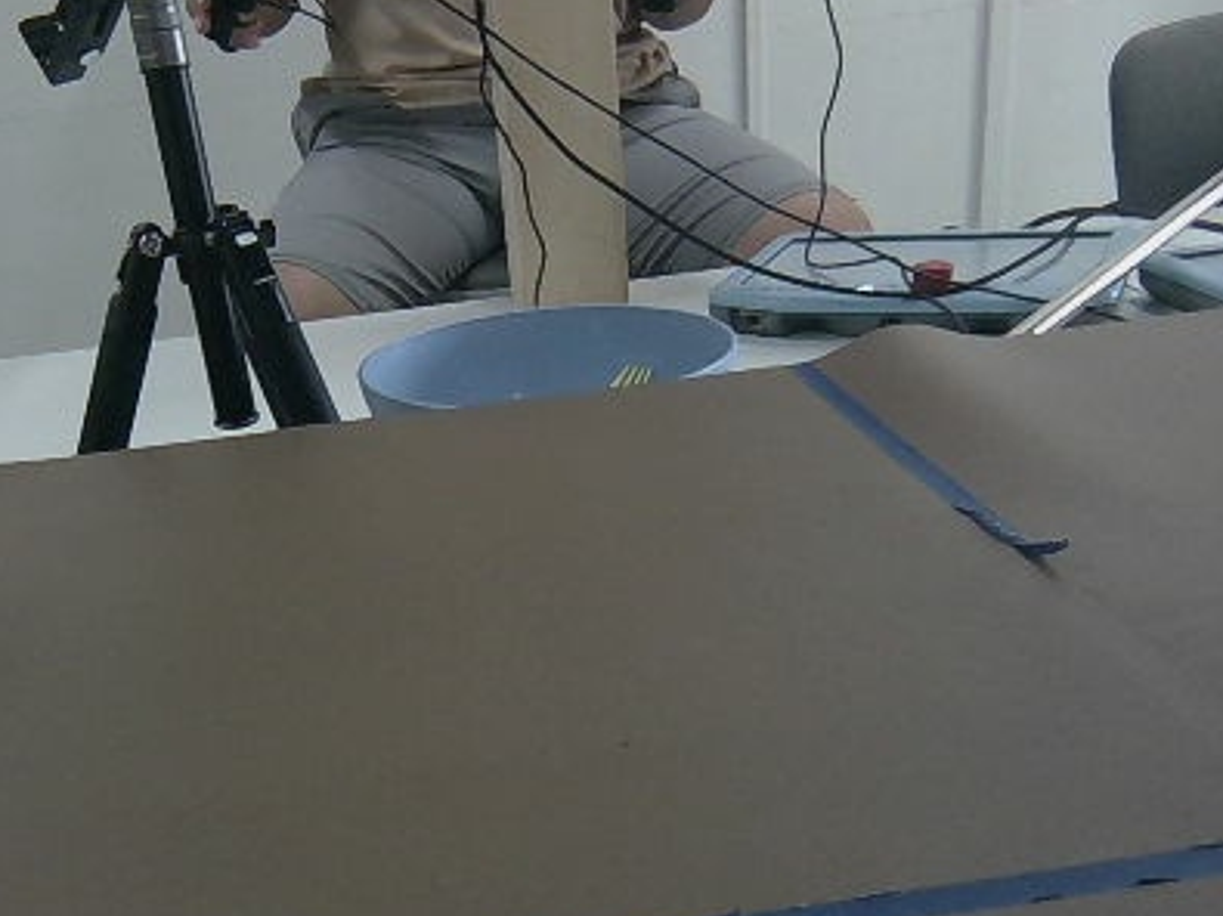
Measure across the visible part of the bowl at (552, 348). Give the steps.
Real span ~ 19.7 cm
Edges: (359, 374), (728, 330)
Apparent span = sqrt((728 - 359)**2 + (374 - 330)**2) = 372 px
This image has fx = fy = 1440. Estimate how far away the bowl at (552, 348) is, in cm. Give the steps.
Depth = focal length * real span / apparent span = 1440 * 19.7 / 372 = 76.3 cm
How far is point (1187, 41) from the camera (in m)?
1.663
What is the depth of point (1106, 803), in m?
0.330
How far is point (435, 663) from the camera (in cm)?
42.9
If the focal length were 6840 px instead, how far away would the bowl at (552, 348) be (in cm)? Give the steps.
Depth = focal length * real span / apparent span = 6840 * 19.7 / 372 = 362.2 cm
